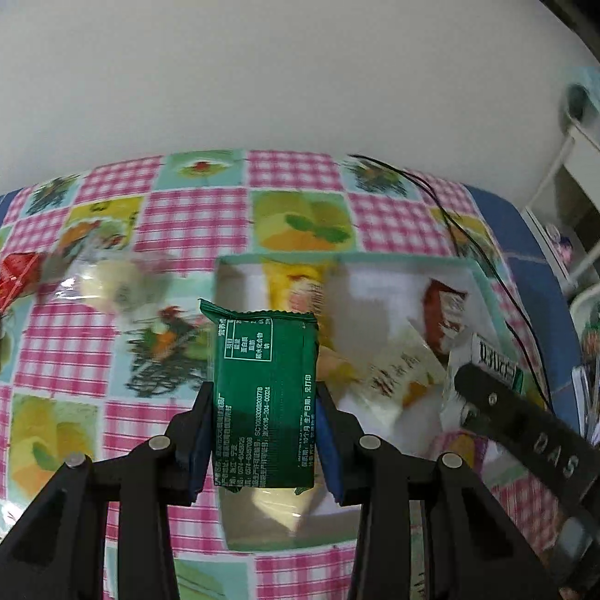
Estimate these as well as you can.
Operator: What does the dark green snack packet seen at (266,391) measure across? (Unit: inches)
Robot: 1.5 inches
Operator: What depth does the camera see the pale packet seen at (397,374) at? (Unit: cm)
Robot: 20.1 centimetres
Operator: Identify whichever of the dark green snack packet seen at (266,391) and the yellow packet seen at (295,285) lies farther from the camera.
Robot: the yellow packet
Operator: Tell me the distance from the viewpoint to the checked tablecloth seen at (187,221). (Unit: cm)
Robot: 28.9 centimetres
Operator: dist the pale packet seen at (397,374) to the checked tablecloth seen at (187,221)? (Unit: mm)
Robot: 254 millimetres
